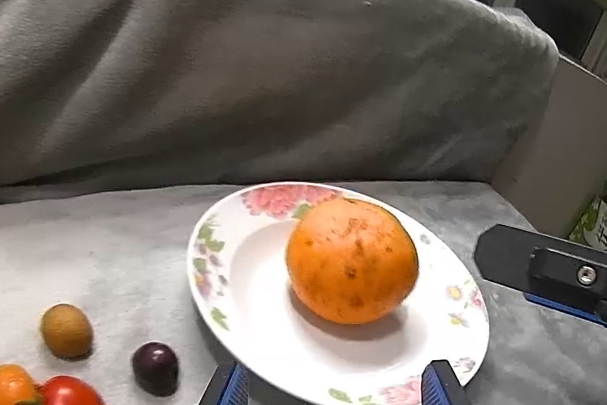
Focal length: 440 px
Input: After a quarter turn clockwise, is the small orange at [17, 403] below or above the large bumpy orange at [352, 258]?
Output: above
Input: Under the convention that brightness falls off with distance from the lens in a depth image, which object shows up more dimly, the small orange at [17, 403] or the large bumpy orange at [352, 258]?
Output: the large bumpy orange
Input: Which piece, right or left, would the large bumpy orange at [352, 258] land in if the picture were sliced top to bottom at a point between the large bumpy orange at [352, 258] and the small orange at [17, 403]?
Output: right
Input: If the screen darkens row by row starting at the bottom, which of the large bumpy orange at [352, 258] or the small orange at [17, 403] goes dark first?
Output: the small orange
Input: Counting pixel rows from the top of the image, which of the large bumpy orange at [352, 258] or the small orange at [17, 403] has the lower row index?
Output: the large bumpy orange
